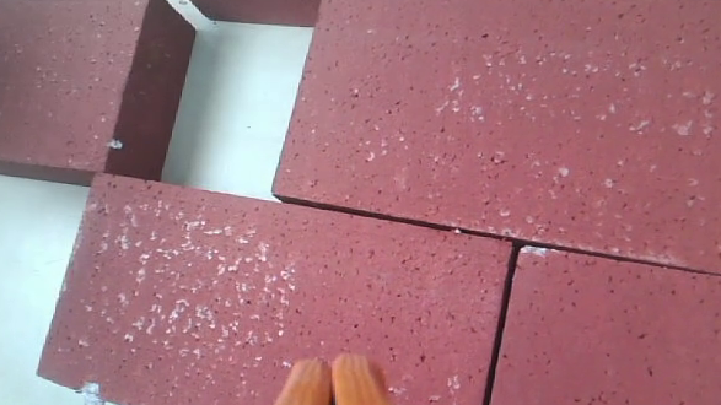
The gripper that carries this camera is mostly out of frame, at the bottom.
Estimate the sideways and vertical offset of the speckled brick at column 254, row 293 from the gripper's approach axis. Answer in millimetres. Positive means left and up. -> +39, -59
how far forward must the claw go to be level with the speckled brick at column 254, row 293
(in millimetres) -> 175
